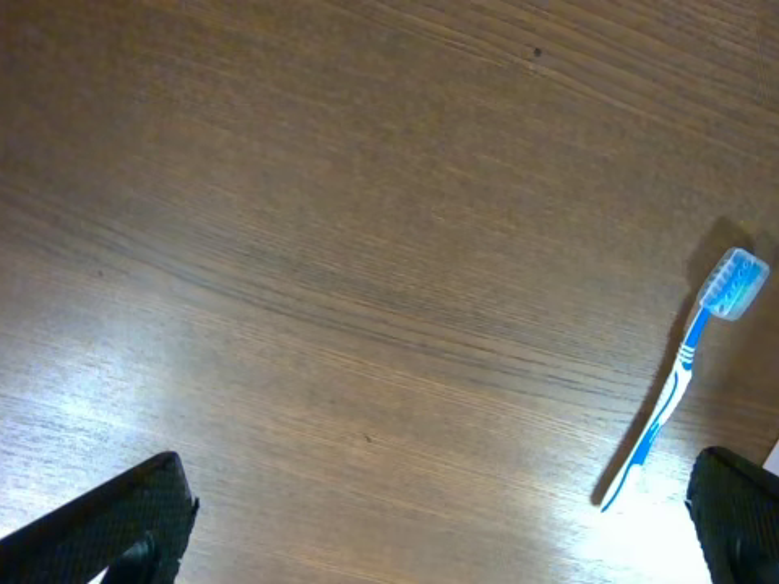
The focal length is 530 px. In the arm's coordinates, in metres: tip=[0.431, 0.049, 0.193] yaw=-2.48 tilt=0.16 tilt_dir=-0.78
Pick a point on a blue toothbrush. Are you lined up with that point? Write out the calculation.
Blue toothbrush: at (739, 276)
Spot straight below the gripper: (453, 245)
Gap right in the image ≈ 0.151 m
Gap up in the image ≈ -0.011 m
Image right, in the arm's axes = (cos(yaw), sin(yaw)) = (cos(-2.48), sin(-2.48)) = (-0.789, -0.614)
Image up, in the arm's axes = (-sin(yaw), cos(yaw)) = (0.614, -0.789)
Move = gap right × image right + gap up × image up = 0.151 × (-0.789, -0.614) + (-0.011) × (0.614, -0.789) = (-0.126, -0.084) m
New position = tip + move = (0.431, 0.049) + (-0.126, -0.084) = (0.305, -0.035) m
Distance to move = √((-0.126)² + (-0.084)²) = 0.151 m
Lined up (within 0.02 m)? 0.151 ≥ 0.02, so no
